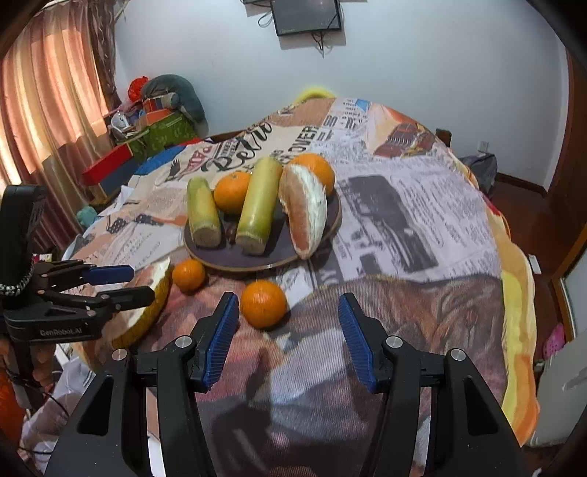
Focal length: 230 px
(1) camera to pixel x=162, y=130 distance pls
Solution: 129.3 cm
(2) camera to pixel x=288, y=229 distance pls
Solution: 25.2 cm
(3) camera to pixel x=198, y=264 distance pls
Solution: 20.9 cm
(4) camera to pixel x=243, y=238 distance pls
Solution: 21.8 cm
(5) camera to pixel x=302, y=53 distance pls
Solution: 105.8 cm
